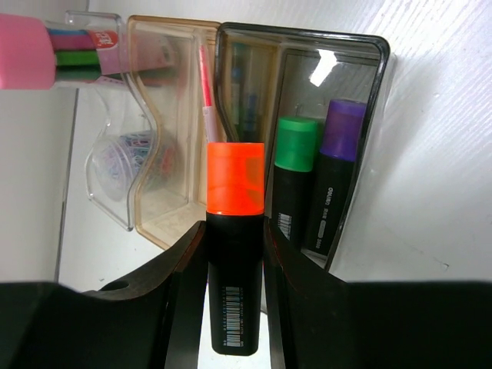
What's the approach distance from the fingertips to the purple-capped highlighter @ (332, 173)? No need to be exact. 0.04 meters
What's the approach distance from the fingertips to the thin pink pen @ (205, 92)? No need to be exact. 0.13 meters
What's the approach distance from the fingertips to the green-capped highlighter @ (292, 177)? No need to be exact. 0.05 meters
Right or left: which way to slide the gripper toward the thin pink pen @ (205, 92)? left
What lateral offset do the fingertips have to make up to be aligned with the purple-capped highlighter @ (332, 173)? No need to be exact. 0.06 meters to the right
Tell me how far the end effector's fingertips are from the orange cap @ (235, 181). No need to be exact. 0.03 meters
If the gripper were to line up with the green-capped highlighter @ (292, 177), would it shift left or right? right
